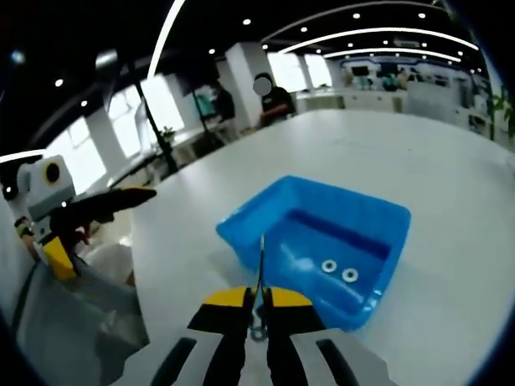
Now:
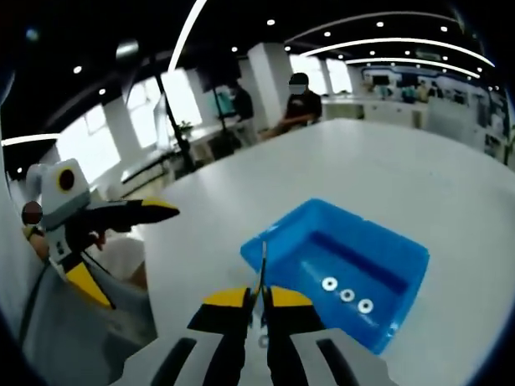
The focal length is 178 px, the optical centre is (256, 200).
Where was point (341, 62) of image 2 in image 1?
[319, 56]
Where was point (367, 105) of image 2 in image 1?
[347, 96]
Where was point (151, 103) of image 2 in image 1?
[132, 110]
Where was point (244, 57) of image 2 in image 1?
[221, 58]
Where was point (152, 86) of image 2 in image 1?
[132, 94]
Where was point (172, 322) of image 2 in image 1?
[159, 311]
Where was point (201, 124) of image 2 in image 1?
[183, 128]
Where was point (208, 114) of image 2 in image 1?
[190, 117]
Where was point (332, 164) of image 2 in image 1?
[309, 150]
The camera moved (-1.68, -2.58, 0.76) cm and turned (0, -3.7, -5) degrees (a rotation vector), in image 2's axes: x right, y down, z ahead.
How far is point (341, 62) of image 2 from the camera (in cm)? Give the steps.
In image 1: (319, 56)
Lens distortion: too large to triangulate
Depth ~ 427.2 cm
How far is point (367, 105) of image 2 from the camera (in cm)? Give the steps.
In image 1: (347, 96)
Lens distortion: too large to triangulate
Depth ~ 189.6 cm
